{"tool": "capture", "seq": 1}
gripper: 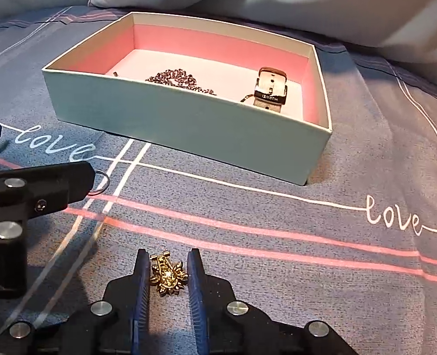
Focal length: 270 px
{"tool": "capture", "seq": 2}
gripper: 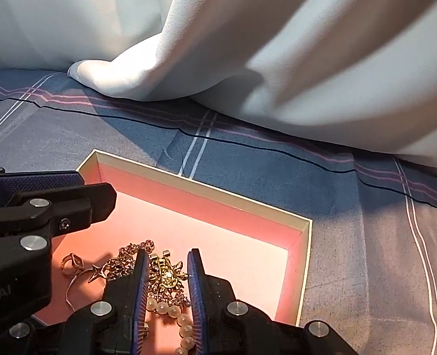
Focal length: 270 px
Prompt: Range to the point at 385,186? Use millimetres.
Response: 323

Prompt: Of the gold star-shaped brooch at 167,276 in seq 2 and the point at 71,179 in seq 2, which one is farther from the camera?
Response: gold star-shaped brooch at 167,276 in seq 2

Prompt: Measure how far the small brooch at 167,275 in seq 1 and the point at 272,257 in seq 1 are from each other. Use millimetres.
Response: 55

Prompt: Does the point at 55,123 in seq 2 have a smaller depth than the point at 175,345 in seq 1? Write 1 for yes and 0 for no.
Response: 0

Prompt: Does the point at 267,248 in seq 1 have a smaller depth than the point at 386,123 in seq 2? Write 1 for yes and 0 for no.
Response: 1

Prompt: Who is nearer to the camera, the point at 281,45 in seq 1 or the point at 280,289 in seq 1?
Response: point at 280,289 in seq 1

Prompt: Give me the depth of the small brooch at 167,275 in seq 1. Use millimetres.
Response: 119

